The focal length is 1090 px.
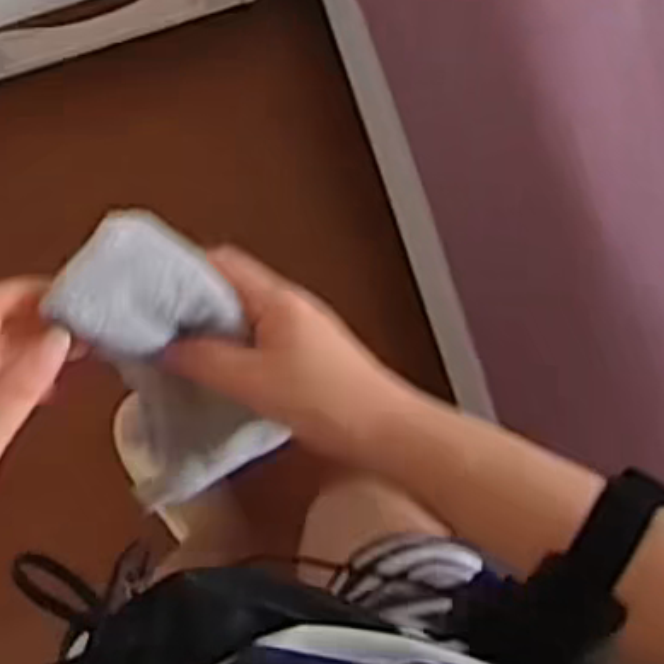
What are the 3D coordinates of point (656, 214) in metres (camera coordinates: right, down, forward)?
(0.270, -0.101, 0.975)

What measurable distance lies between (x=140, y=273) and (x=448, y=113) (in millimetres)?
675

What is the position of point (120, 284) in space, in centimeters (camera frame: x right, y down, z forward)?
(-9.1, -2.1, 45.8)

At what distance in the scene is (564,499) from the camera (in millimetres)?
468

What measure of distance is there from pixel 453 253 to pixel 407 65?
207mm

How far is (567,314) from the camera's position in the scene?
1.079 m

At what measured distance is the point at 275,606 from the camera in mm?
606

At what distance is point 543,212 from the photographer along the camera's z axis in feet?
3.443

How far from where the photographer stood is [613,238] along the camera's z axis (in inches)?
39.20

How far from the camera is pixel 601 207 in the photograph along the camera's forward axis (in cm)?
99.1

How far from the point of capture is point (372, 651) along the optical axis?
0.589 meters

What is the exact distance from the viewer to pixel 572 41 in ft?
3.198

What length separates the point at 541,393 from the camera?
1138mm

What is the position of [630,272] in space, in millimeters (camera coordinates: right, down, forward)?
(254, -53, 995)
